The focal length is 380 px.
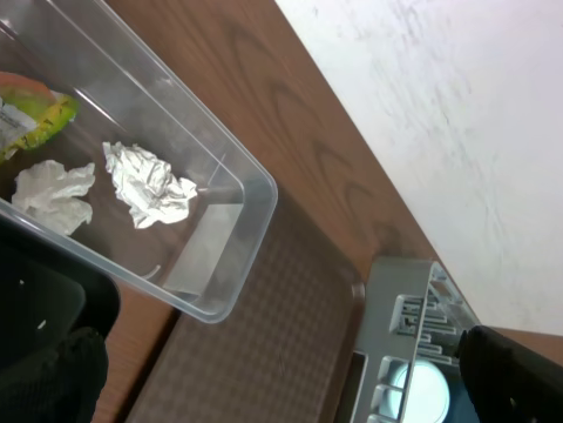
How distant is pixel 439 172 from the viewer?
2.137 ft

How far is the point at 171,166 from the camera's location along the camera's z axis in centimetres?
34.6

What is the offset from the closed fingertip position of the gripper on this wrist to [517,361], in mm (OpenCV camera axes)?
(46, -5, -23)

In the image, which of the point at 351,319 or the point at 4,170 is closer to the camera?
the point at 4,170

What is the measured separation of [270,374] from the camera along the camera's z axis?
45.2 cm

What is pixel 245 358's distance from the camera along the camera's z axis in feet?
1.391

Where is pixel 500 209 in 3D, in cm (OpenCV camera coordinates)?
(38.7, -0.3, 67.1)

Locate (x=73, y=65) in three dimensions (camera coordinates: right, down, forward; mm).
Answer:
(-155, -109, 281)

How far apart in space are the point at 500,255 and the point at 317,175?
19.31 inches

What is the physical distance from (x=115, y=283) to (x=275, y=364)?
23.7cm

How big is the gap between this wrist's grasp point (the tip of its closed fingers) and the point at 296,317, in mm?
412

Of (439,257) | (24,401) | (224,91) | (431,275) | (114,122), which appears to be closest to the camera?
(24,401)

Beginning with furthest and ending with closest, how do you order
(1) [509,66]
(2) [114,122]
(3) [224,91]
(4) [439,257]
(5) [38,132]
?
(4) [439,257] → (1) [509,66] → (3) [224,91] → (2) [114,122] → (5) [38,132]

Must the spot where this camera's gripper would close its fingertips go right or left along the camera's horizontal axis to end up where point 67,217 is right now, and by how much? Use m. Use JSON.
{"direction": "left", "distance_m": 0.153}

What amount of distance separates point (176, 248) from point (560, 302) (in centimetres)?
89.4

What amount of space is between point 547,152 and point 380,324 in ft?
1.133

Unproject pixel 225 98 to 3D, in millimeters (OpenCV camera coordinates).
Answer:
(-63, -127, 428)

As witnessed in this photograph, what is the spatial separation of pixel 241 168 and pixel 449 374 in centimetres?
57.4

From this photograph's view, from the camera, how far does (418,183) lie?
69.5 centimetres

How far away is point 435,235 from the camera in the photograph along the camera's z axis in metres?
0.811

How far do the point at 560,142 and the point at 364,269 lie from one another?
32.9cm

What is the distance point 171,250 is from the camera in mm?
360

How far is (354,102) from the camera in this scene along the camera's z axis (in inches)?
23.31

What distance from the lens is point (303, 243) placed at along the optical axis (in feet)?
1.679

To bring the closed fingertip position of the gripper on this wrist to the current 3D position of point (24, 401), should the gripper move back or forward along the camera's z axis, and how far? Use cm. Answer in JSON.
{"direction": "back", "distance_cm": 2.7}

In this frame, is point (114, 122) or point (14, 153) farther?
point (114, 122)

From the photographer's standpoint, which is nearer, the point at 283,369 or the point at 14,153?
the point at 14,153
